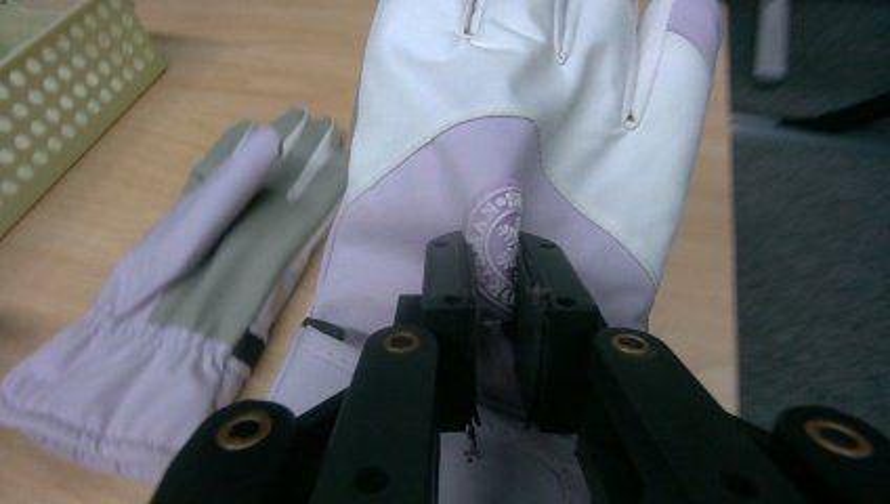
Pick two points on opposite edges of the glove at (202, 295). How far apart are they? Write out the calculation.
Actual size ≈ 21.9 cm
Opposite edges: (60, 453), (336, 148)
Size in the image = sqrt((336 - 60)^2 + (453 - 148)^2) = 411 px
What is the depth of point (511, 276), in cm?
9.8
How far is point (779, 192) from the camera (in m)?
1.010
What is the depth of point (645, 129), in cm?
14.0
